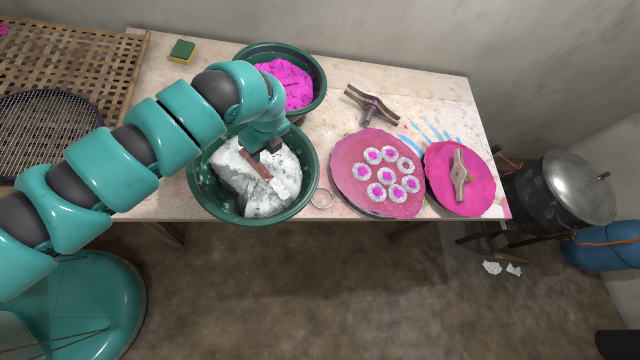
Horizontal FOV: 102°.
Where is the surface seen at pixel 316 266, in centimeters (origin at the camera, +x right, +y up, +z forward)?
(-2.0, -50.6, 153.0)

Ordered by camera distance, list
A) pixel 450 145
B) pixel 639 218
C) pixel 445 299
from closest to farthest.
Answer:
pixel 450 145
pixel 445 299
pixel 639 218

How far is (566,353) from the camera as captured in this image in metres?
1.65

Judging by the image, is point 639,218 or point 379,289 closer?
point 379,289

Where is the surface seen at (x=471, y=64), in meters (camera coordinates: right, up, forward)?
(0.767, 0.585, 1.325)

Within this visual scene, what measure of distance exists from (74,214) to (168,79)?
844 mm

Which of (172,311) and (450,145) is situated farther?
(172,311)

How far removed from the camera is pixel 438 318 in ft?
5.12

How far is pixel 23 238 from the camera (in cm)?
25.9

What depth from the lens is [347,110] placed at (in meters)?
1.09

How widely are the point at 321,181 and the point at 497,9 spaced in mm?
1023

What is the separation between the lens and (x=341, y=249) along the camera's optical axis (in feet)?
5.28

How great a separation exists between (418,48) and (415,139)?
458mm

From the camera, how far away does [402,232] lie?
1.56m

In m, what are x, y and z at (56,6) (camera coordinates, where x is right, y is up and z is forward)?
(-0.952, 0.627, 0.945)

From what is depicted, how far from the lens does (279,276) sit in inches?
57.53

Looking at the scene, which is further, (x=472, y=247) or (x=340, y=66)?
(x=472, y=247)

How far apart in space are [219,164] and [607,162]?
2.72 meters

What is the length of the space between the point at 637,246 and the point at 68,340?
2.94 m

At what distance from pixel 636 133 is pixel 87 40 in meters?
3.14

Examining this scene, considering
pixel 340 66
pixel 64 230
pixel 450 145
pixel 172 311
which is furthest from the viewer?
pixel 172 311

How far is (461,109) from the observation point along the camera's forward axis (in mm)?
1256

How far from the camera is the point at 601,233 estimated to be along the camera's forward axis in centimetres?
174.6
